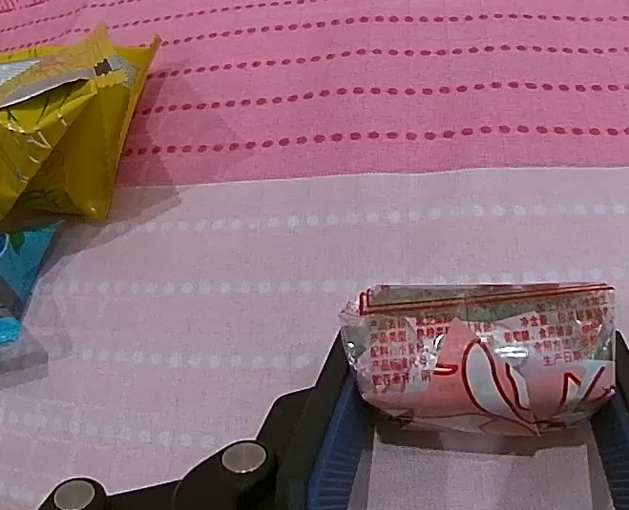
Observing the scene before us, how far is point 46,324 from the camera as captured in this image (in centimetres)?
15.4

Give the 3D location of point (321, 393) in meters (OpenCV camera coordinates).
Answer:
(0.000, 0.024, 0.100)

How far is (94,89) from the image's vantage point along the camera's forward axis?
0.147 meters

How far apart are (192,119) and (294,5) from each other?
2.65 inches

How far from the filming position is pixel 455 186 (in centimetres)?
15.2

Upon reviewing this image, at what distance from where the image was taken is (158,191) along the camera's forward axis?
0.566 ft

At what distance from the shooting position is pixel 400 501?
0.111 meters

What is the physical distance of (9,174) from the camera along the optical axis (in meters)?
0.137

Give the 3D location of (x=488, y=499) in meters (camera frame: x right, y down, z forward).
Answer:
(0.032, 0.050, 0.107)

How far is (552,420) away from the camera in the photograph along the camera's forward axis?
0.318ft

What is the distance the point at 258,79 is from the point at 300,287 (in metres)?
0.083

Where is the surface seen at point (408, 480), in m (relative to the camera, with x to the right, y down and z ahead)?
(0.017, 0.046, 0.113)

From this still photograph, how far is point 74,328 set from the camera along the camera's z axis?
151mm

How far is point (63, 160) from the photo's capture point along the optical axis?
0.149 m

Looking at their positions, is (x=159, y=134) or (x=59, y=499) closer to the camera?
(x=59, y=499)

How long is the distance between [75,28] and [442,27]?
0.169m

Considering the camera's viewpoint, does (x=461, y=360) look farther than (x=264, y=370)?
No

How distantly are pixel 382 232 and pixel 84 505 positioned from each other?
0.098 m

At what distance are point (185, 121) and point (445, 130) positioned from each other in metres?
0.085

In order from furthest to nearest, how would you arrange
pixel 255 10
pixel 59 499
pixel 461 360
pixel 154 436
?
pixel 255 10
pixel 154 436
pixel 461 360
pixel 59 499

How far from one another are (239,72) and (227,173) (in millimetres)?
47

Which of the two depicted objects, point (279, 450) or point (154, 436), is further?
point (154, 436)

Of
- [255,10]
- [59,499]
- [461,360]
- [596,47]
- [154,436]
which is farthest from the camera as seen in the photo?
[255,10]
